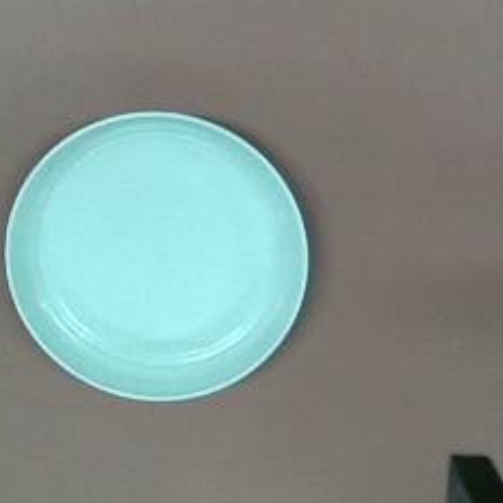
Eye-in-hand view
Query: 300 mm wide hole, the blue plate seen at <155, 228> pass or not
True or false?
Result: true
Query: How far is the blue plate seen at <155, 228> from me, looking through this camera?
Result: 567 mm
